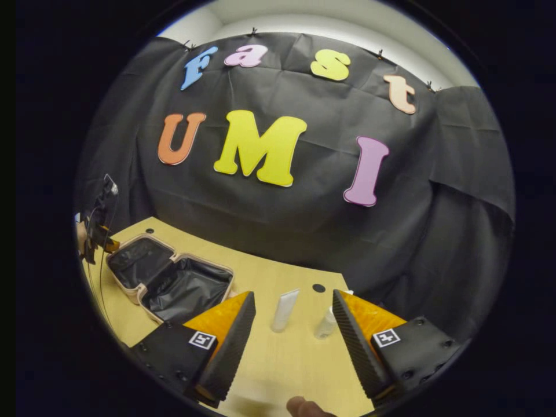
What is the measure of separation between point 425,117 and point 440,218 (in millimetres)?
598

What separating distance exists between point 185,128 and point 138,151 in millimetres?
377

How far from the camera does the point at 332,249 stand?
0.817 m

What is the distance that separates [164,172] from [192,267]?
0.607 meters

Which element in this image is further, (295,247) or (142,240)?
(295,247)

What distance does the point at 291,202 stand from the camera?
0.784 metres

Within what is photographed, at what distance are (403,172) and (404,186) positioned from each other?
74mm

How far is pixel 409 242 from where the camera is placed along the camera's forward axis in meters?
0.782

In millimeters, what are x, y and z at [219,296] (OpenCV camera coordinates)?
(-181, 293, 492)

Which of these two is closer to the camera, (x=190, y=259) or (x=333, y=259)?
(x=190, y=259)

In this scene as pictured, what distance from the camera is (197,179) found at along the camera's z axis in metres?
0.837

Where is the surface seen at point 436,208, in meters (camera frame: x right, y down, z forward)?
(0.818, -0.025, 0.735)

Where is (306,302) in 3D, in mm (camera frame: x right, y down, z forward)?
(98, 373, 589)

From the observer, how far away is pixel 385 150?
0.698 meters

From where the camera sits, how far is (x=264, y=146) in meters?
0.765

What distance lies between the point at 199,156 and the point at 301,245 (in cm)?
66.4

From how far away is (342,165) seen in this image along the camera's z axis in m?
0.735

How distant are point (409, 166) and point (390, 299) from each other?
0.837m

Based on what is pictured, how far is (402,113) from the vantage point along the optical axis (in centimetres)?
65.3

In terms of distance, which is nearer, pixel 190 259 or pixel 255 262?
pixel 190 259

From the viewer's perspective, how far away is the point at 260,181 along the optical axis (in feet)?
2.611
